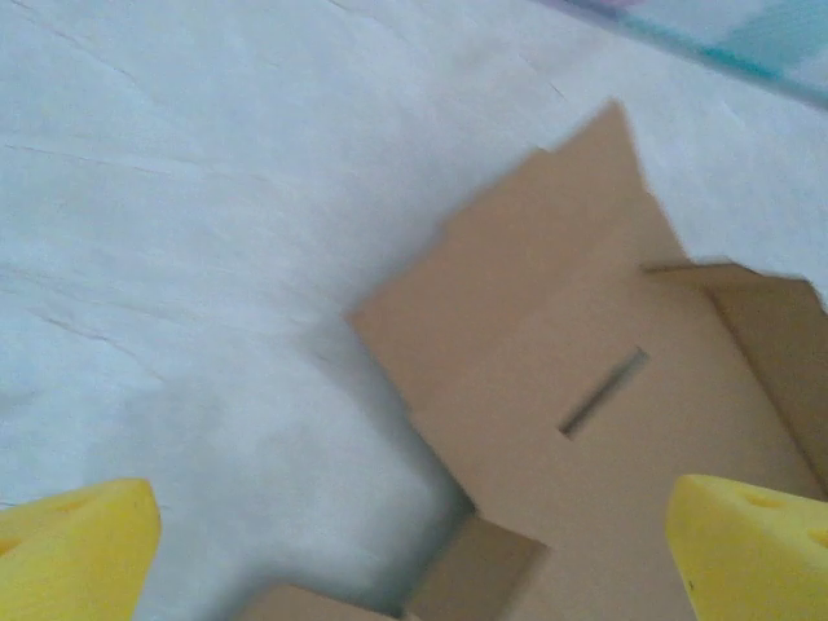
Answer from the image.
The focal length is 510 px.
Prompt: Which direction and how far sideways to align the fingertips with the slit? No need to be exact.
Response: Right: 9 cm

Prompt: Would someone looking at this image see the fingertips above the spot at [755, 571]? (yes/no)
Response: Yes

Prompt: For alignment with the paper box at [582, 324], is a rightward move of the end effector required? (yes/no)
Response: Yes

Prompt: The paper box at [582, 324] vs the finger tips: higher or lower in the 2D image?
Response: Higher

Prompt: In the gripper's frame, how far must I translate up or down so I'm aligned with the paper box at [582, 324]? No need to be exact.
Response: Down: 3 cm

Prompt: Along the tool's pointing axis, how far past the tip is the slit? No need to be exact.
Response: About 13 cm

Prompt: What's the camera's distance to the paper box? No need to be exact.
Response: About 23 cm

